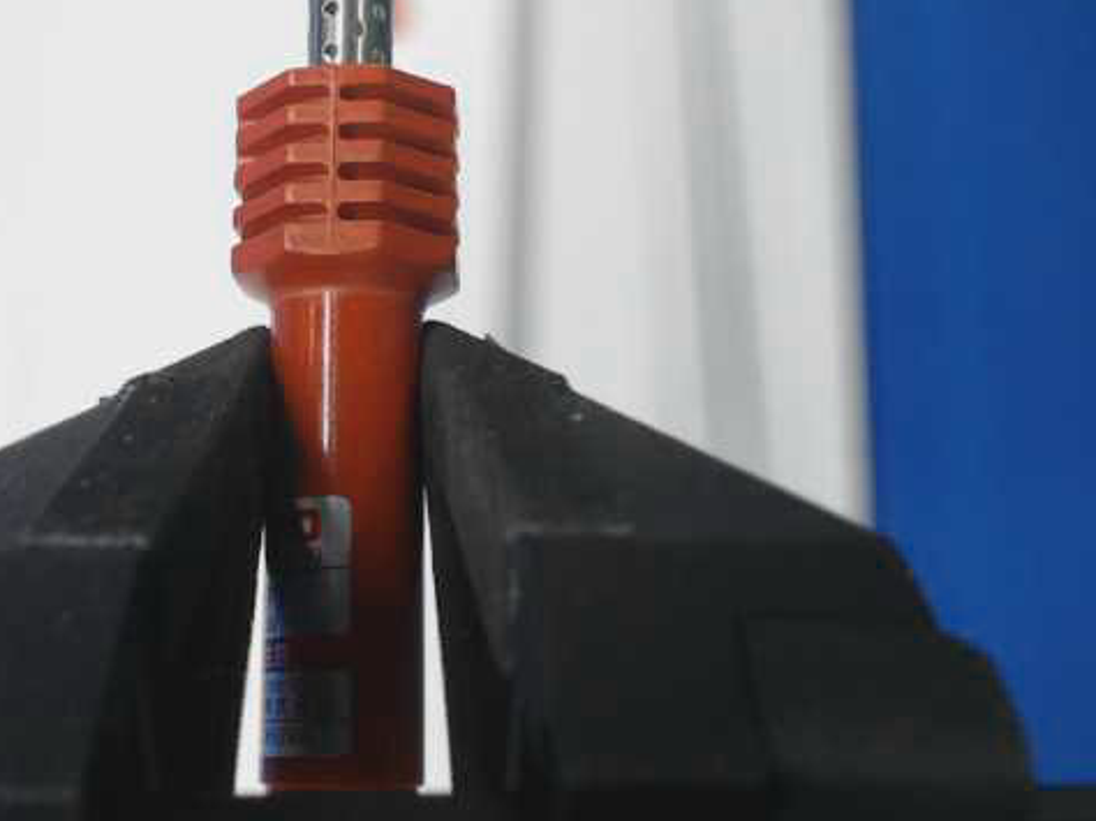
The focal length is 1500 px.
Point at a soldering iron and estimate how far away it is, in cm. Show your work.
Location: (347, 299)
Opposite edges: (232, 255), (454, 255)
Size in pixels = 454 - 232 = 222 px
Actual size: about 2.3 cm
Distance = focal length * actual size / size in pixels = 1500 * 2.3 / 222 = 15.5 cm
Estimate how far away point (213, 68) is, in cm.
30.7
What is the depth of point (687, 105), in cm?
31.4
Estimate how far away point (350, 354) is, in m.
0.151
